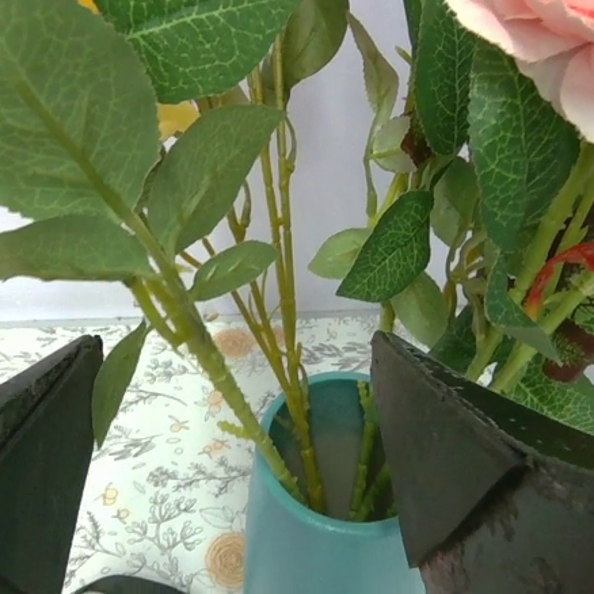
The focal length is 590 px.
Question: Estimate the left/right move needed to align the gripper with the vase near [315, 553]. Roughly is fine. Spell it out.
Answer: Right: twenty-eight millimetres.

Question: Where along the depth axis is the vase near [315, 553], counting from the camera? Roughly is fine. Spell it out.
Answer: Two hundred seven millimetres.

